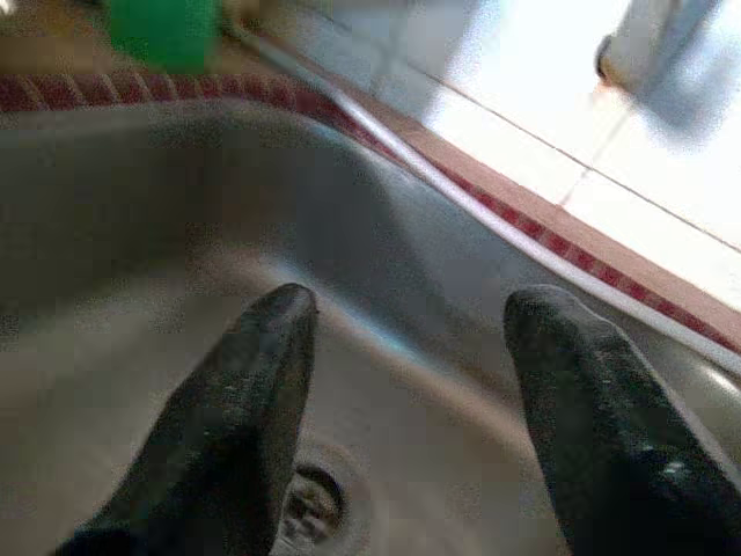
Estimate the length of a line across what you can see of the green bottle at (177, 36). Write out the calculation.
Actual size ≈ 5.7 cm
Edges: (110, 36), (215, 36)
Size in the image = 215 − 110 = 105 px
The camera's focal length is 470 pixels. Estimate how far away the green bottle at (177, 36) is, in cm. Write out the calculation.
Depth = focal length × actual size / size in the image = 470 × 5.7 / 105 = 25.5 cm
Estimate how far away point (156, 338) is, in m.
0.309
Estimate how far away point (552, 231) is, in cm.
31.9
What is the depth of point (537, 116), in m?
0.351
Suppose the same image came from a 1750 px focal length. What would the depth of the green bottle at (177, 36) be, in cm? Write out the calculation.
Depth = focal length × actual size / size in the image = 1750 × 5.7 / 105 = 95.0 cm
